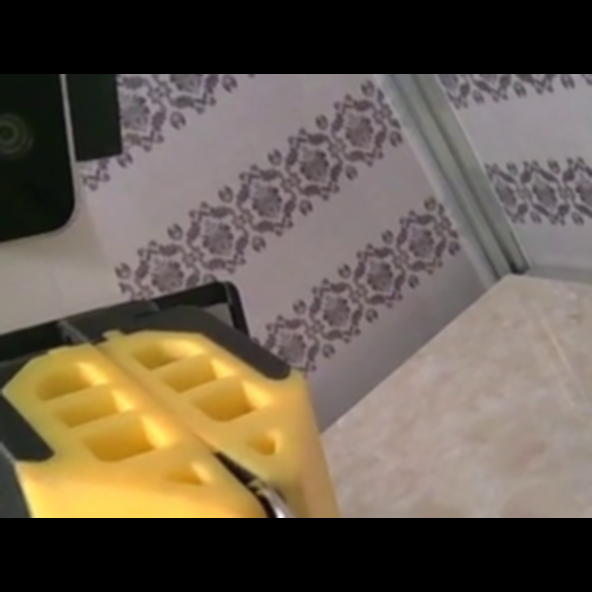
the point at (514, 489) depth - 22.8 in.
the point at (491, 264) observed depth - 35.7 in.
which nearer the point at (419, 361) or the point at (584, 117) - The point at (584, 117).
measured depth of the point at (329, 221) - 33.3 in.
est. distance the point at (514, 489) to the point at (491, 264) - 14.7 in.
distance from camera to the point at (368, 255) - 34.1 in.
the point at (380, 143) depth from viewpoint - 33.7 in.
